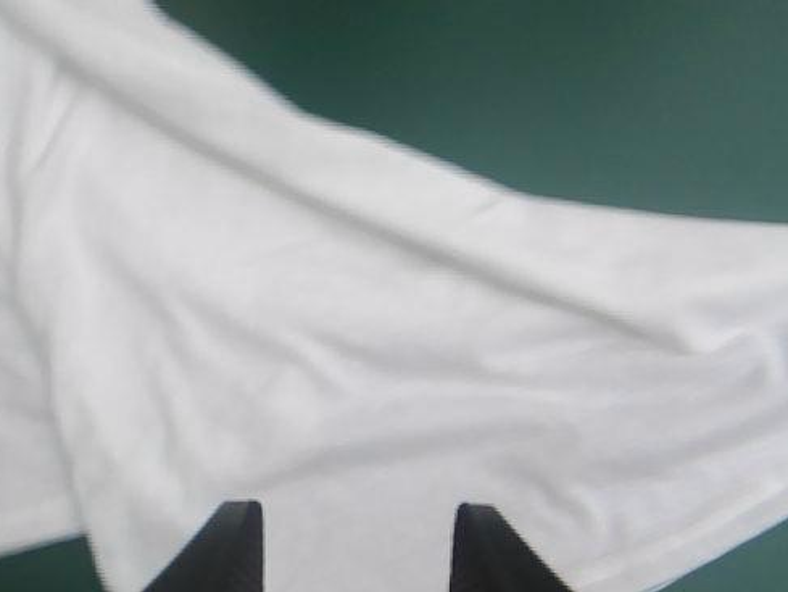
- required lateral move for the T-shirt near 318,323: Left
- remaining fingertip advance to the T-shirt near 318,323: 24.4 centimeters
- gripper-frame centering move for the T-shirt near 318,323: 1.6 centimeters to the left, 4.5 centimeters down
